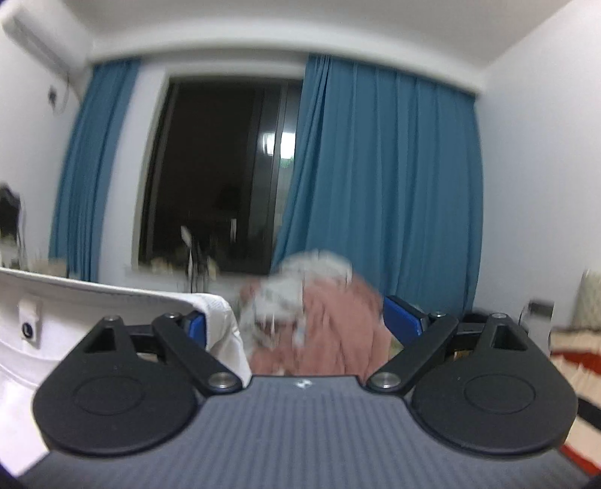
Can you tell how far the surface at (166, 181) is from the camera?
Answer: 1.78 m.
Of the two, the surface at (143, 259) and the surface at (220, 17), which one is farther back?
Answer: The surface at (143, 259).
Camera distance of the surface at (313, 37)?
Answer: 1.53 m.
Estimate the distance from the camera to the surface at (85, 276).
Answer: 1.50 m.
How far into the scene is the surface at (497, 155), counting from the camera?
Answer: 1.55 m.
